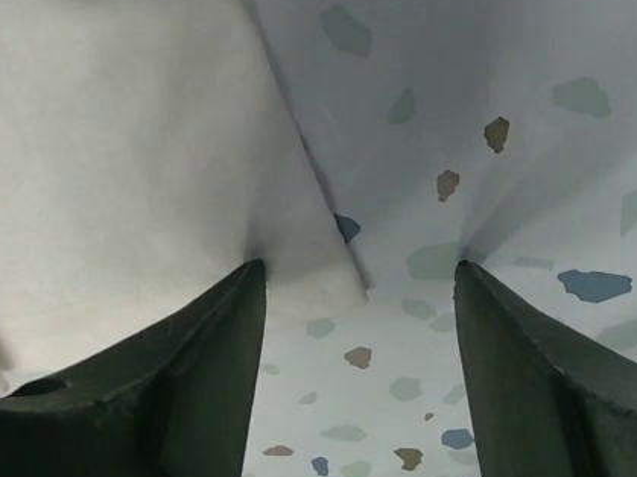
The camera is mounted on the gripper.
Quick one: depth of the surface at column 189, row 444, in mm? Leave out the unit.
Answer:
85
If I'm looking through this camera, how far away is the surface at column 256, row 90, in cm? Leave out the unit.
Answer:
11.7
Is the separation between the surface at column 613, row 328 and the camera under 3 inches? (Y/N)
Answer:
N
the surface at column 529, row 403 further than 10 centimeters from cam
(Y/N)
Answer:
N
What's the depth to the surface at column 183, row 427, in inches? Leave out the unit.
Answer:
3.3
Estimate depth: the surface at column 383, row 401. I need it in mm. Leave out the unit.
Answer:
200
